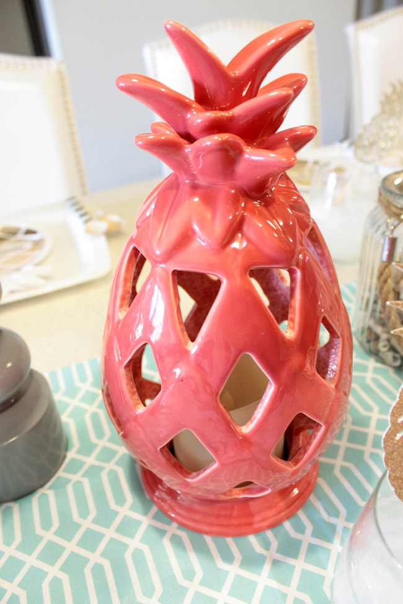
* **width (the coral ceramic pineapple lantern):** 15 cm.
* **longest extent of the coral ceramic pineapple lantern:** 32 cm.
* **the coral ceramic pineapple lantern depth from viewpoint:** 39 cm.
* **the pineapple lantern base depth estimate:** 48 cm.
